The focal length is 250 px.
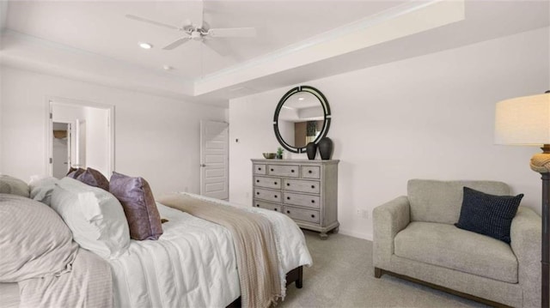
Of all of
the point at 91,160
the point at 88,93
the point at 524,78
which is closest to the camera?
the point at 524,78

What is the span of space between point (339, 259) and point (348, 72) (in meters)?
2.49

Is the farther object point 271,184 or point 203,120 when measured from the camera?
point 203,120

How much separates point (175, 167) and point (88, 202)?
414 centimetres

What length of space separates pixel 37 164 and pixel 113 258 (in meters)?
3.55

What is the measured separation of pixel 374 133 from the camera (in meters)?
3.37

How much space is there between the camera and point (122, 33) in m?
2.92

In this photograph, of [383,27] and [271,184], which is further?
[271,184]

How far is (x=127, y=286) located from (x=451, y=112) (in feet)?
11.0

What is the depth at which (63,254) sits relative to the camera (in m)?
1.18

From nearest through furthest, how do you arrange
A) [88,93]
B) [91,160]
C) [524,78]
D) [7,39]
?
[524,78], [7,39], [88,93], [91,160]

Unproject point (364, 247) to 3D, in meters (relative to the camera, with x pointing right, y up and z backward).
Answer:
(1.11, -1.16, -3.07)

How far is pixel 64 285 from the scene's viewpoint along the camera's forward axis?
3.47ft

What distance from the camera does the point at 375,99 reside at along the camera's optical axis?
3.35 meters

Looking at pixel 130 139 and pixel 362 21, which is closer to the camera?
pixel 362 21

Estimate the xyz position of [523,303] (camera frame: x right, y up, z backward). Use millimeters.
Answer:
(1695, -1019, -1693)

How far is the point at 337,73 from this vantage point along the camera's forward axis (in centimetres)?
358

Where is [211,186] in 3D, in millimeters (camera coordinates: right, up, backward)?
(-1501, -776, -5906)

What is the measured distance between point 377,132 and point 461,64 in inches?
44.9

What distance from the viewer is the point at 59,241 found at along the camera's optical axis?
1.20 metres

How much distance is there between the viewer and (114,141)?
4.38 metres

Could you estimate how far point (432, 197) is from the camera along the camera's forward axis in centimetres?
257

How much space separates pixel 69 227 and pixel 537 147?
12.7ft
